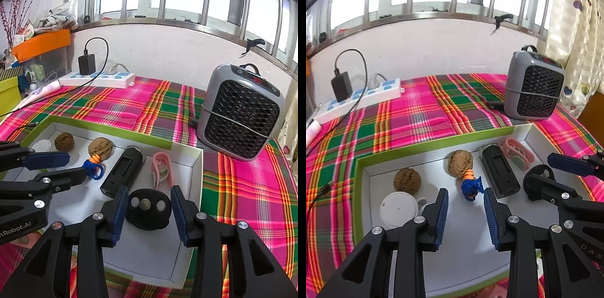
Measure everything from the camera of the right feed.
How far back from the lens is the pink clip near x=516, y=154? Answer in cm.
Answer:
17.0 centimeters
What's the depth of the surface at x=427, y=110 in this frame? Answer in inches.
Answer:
10.1 inches
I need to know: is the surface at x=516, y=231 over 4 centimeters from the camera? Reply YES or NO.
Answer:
YES
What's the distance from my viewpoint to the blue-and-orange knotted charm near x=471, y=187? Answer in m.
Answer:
0.133 meters
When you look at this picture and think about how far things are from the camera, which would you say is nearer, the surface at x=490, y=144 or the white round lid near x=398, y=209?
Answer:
the white round lid near x=398, y=209
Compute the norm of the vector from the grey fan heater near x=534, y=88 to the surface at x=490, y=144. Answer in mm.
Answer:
129 millimeters
